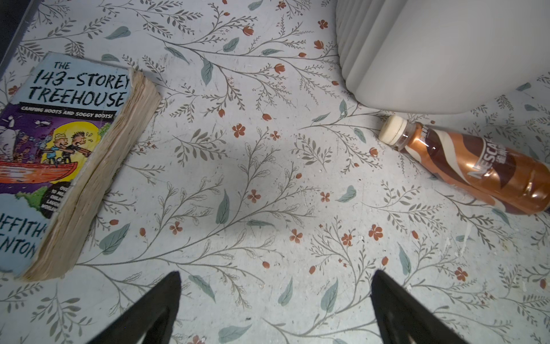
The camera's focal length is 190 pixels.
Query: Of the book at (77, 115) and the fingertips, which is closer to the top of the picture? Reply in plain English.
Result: The book at (77, 115) is closer to the top edge than the fingertips.
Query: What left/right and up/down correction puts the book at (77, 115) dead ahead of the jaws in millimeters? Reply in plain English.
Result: Relative to where the gripper currently aims, the book at (77, 115) lies 201mm to the left and 48mm up.
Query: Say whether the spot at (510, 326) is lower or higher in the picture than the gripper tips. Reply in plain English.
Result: In the picture, the spot at (510, 326) appears lower than the gripper tips.
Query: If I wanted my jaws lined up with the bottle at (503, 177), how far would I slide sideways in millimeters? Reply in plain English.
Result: The lateral offset of the bottle at (503, 177) from the gripper fingertips is 243mm to the right.
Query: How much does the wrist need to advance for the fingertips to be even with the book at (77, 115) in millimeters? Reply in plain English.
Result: Looking down the gripper's axis, the fingertips are behind the book at (77, 115) by 143mm.
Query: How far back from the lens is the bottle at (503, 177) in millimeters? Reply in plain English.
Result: The bottle at (503, 177) has a depth from the camera of 204mm.
